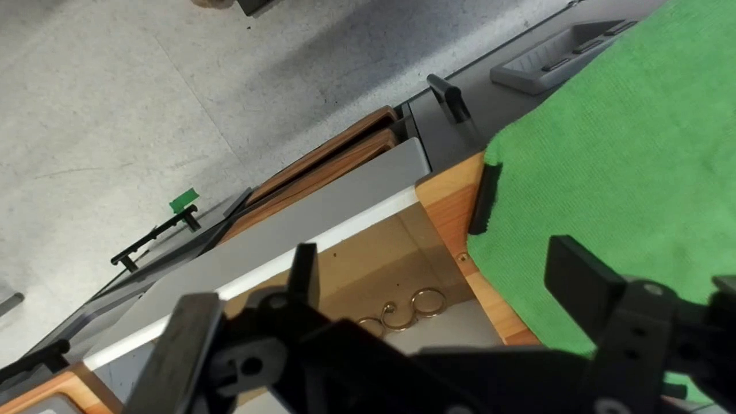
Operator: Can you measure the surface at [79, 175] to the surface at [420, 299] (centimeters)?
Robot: About 89.0cm.
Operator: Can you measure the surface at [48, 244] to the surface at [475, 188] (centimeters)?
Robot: About 113.3cm.
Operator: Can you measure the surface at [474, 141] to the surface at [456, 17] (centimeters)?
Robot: About 53.2cm.
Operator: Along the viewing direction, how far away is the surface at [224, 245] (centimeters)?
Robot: About 50.4cm.
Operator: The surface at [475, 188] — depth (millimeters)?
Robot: About 283mm.
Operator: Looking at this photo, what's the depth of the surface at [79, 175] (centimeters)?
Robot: About 95.0cm.
